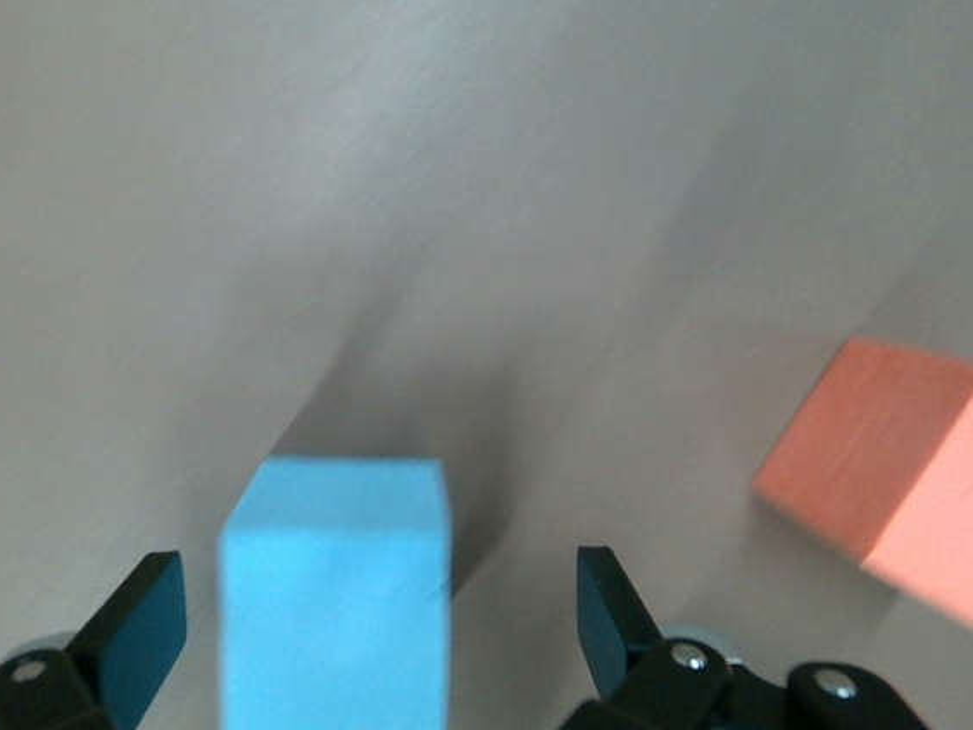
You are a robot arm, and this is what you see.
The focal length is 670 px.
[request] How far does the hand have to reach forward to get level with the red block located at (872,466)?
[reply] 0.030 m
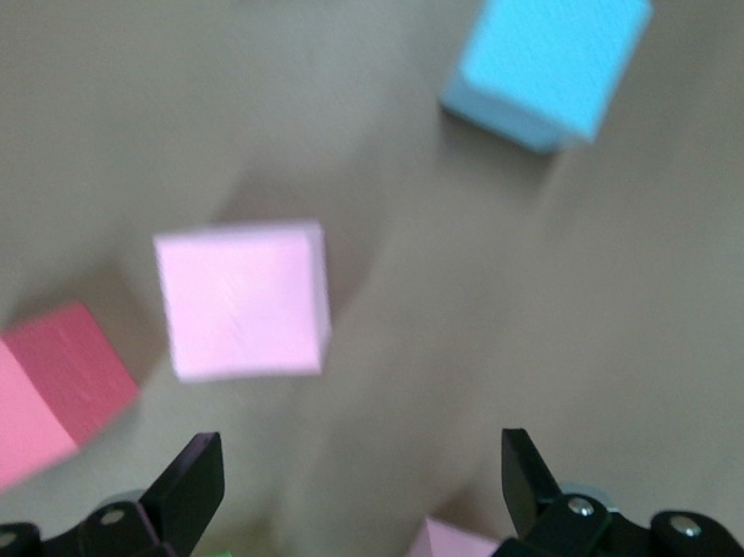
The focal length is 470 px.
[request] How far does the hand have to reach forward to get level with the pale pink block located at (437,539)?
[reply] 0.101 m
